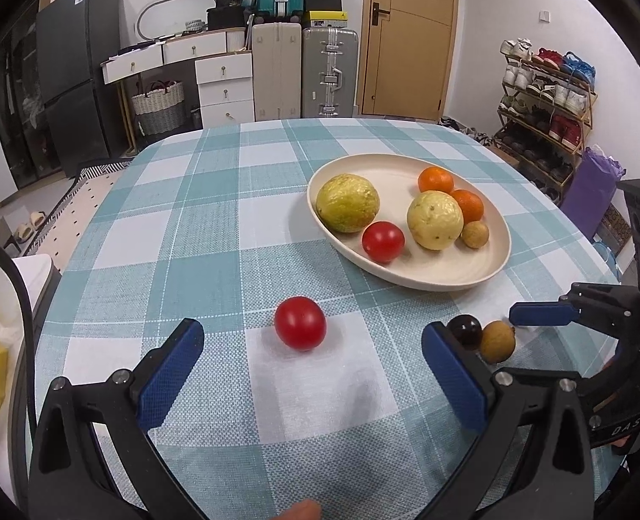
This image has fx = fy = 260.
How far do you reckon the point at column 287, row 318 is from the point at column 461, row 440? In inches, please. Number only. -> 6.0
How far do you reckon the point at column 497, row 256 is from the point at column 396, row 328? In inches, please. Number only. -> 5.6
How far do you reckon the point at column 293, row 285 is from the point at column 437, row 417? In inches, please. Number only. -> 6.1
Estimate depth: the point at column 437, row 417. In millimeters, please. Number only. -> 144
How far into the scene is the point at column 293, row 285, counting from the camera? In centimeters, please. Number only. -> 22.0
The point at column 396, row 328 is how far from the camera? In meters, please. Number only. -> 0.195
